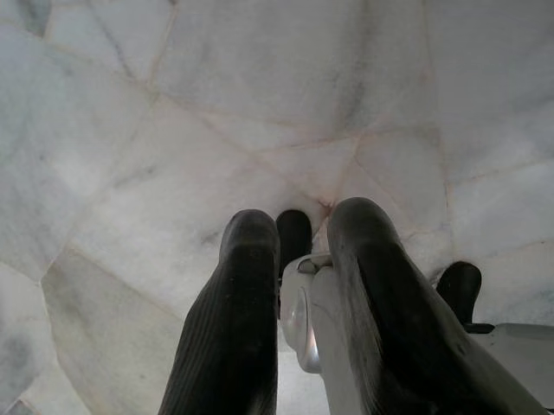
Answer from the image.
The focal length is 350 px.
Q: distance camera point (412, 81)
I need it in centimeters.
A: 63.2
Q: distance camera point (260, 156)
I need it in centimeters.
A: 64.0
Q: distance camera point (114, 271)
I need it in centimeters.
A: 65.6
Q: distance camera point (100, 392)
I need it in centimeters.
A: 67.2
